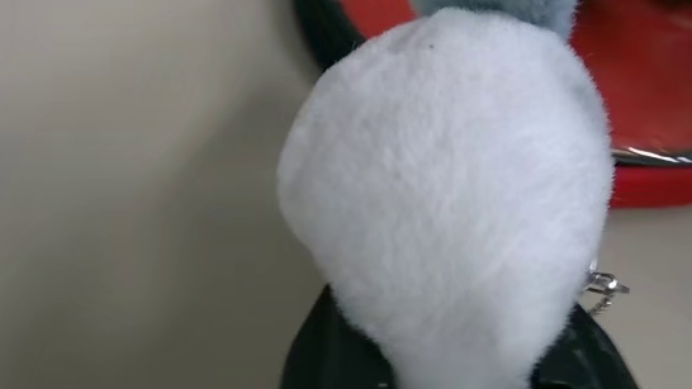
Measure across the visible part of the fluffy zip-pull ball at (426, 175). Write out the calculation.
True size ~ 4.5 cm
Opposite edges: (292, 123), (600, 244)
Size in the image = sqrt((600 - 292)**2 + (244 - 123)**2) = 331 px
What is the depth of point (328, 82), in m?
0.071
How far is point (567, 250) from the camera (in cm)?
6.0
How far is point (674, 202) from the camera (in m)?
0.149
